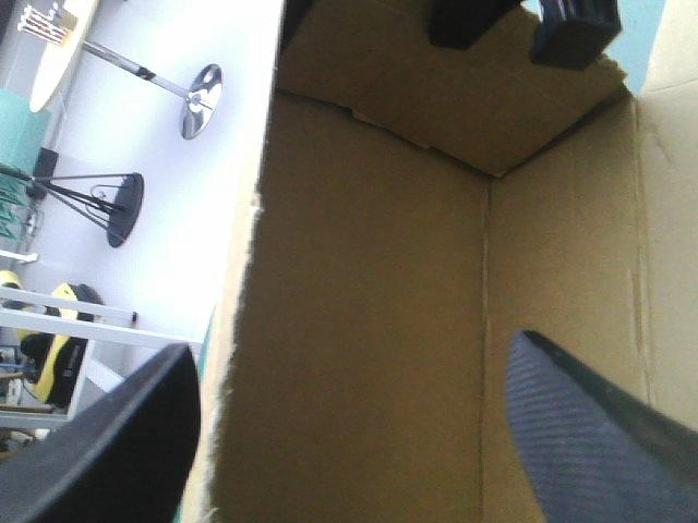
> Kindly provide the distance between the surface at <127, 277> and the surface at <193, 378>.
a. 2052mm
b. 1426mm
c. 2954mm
a
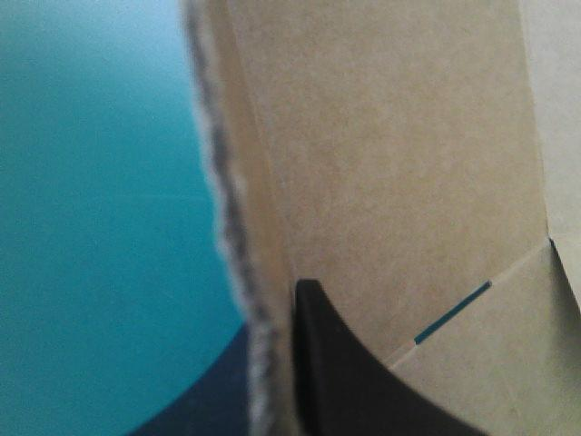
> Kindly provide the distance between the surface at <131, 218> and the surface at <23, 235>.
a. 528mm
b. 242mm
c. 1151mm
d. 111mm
d
